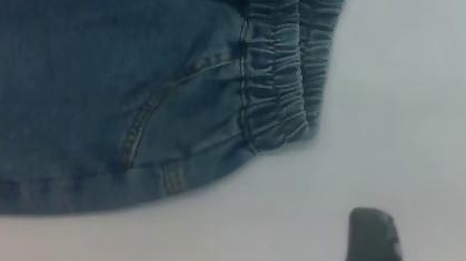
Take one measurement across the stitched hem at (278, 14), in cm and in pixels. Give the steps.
True span ≈ 6.8 cm
Opposite edges: (248, 7), (333, 28)
Span in the image = sqrt((333 - 248)^2 + (28 - 7)^2) = 88 px
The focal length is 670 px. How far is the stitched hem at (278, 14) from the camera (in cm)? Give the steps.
Distance from the camera = focal length * true span / span in the image = 670 * 6.8 / 88 = 51.8 cm
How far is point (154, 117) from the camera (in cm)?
48.2
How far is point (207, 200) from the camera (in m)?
0.462
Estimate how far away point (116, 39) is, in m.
0.510
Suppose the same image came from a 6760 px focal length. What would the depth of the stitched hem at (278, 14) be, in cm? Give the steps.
Distance from the camera = focal length * true span / span in the image = 6760 * 6.8 / 88 = 522.4 cm
